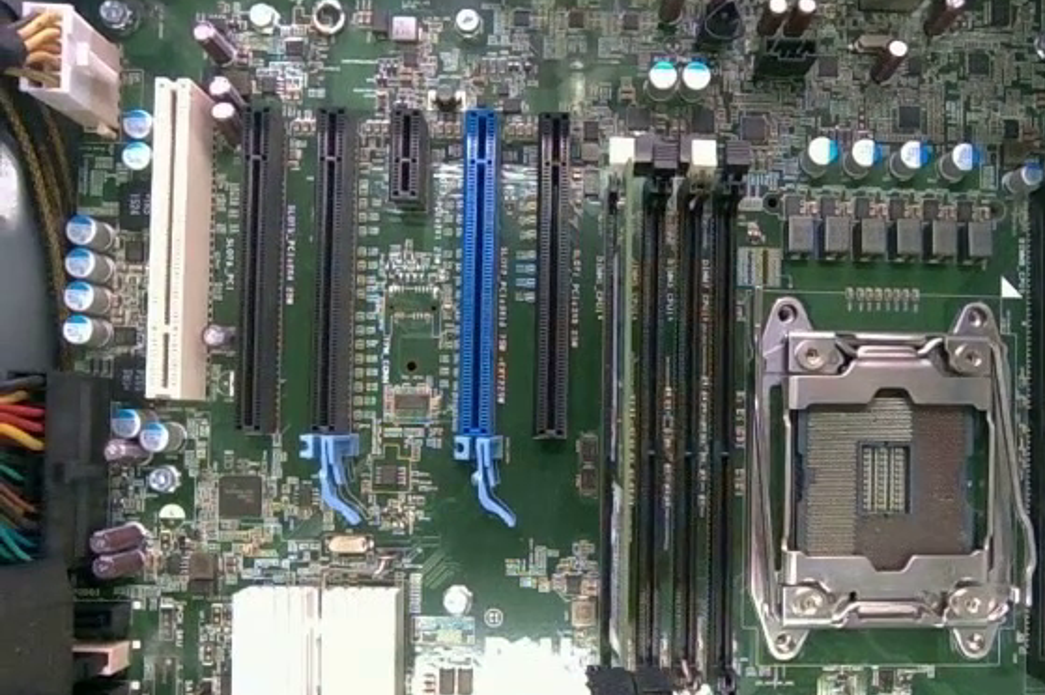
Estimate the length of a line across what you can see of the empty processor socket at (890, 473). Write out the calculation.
True span ~ 8.4 cm
Edge pixels: (890, 333), (890, 626)
Apparent span = 626 - 333 = 293 px
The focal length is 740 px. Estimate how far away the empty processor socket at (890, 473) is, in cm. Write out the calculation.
Distance = focal length * true span / apparent span = 740 * 8.4 / 293 = 21.2 cm
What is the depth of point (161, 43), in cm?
20.9
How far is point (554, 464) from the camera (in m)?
0.210
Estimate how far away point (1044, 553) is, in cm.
21.1
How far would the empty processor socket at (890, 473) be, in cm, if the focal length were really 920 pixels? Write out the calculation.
Distance = focal length * true span / apparent span = 920 * 8.4 / 293 = 26.4 cm
